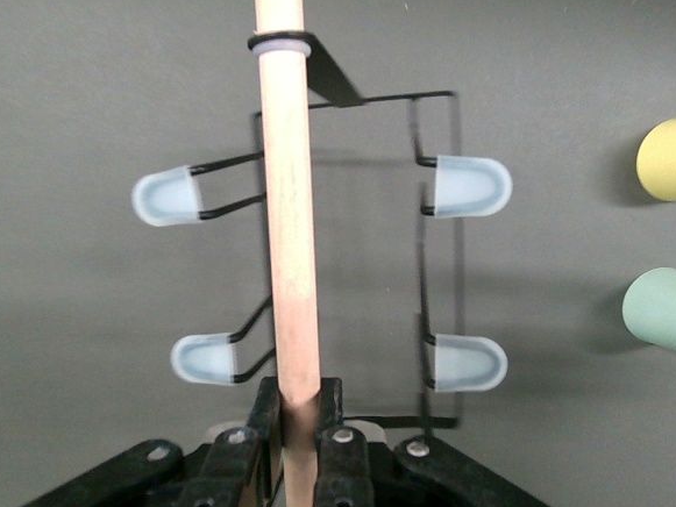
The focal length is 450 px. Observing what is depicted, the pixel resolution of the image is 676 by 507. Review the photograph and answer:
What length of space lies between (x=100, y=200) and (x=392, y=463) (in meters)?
0.37

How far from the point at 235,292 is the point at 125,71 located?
0.698 ft

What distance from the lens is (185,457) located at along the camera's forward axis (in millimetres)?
118

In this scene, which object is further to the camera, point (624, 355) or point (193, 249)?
point (624, 355)

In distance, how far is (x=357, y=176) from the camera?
1.327ft

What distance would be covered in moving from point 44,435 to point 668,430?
0.60m

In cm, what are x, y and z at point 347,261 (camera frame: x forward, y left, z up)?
(41.2, -0.8, -0.7)

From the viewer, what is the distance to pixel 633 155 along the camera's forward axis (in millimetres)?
419

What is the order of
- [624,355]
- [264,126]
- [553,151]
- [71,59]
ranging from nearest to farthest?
1. [264,126]
2. [71,59]
3. [553,151]
4. [624,355]

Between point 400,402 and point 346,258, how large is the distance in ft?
0.49

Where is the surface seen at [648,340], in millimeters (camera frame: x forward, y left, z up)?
(423, -291, -81)

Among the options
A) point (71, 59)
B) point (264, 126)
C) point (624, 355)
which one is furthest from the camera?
point (624, 355)

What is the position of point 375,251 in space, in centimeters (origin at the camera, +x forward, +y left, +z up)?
(41.3, -3.4, 0.2)

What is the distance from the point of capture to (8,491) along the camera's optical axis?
16.24 inches

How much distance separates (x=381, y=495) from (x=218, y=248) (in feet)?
1.06

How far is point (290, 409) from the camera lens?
144 mm

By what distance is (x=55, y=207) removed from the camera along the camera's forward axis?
0.39m

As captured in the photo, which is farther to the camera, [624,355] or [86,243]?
[624,355]

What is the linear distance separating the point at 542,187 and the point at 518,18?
152mm

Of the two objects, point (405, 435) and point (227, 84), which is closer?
point (227, 84)

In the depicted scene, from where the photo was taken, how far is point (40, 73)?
37.4 centimetres

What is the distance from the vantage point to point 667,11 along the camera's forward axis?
407 millimetres

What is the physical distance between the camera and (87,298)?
0.40m
